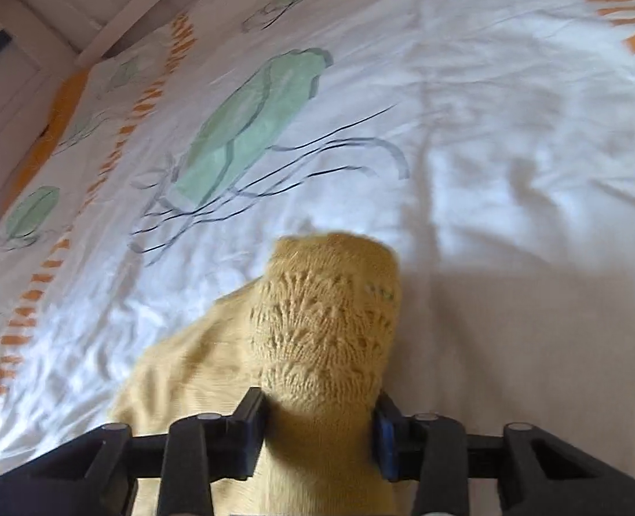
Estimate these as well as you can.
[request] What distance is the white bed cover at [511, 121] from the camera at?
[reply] ~22.2 cm
